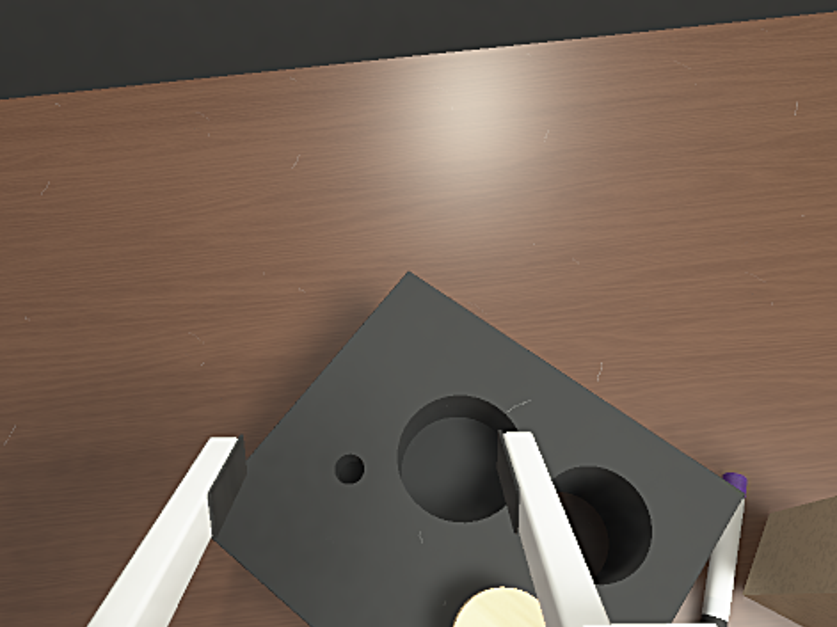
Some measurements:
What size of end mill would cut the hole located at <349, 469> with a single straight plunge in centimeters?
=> about 1.2 cm
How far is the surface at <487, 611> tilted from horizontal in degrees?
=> about 0 degrees
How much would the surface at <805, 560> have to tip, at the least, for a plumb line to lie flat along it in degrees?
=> about 0 degrees
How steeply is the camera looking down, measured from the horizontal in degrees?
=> about 65 degrees
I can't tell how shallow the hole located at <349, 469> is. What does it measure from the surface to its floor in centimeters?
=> about 1.4 cm
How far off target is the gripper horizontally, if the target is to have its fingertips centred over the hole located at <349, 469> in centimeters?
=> about 2.4 cm
